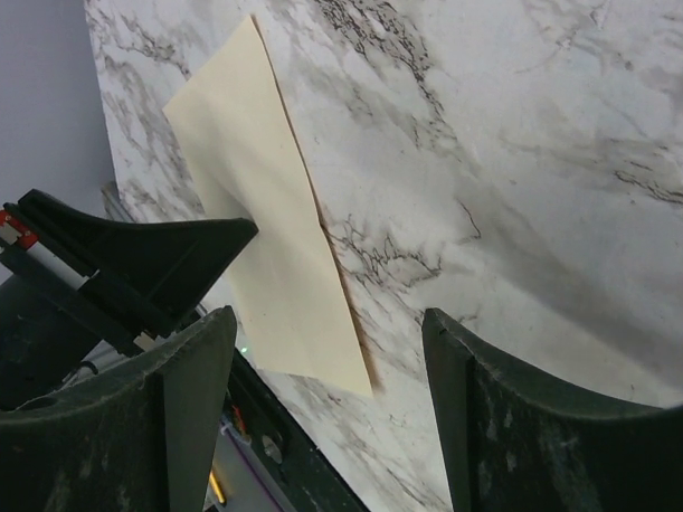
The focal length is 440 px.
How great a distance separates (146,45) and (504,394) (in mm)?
340

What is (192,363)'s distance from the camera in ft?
0.352

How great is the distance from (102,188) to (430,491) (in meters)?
0.515

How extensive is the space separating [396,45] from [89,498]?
16.0cm

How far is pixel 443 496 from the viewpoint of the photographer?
0.795 feet

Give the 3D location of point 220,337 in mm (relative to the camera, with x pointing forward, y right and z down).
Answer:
(132, -36, 24)

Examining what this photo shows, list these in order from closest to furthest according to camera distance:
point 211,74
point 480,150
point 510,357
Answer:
point 510,357 → point 480,150 → point 211,74

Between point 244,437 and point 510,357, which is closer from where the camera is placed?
point 510,357

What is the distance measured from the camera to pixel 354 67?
0.585 ft

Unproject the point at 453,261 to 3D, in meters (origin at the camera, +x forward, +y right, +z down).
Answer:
(0.177, 0.045, 0.002)

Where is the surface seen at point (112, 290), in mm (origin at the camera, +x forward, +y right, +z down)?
(226, -119, 18)

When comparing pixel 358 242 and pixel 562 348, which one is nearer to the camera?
pixel 562 348

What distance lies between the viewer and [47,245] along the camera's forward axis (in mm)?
211

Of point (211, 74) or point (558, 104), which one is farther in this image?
point (211, 74)

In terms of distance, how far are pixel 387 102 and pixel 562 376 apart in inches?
4.84

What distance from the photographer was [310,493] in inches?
15.41

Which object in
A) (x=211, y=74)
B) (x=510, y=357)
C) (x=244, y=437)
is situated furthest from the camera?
(x=244, y=437)

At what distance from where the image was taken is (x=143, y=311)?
0.235m

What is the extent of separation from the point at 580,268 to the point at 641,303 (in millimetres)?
19

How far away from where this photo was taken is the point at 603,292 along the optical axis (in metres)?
0.136

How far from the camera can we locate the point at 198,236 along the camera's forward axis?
26.2 cm

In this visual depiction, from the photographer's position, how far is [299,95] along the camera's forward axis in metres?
0.210

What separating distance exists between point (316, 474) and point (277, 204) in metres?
0.243
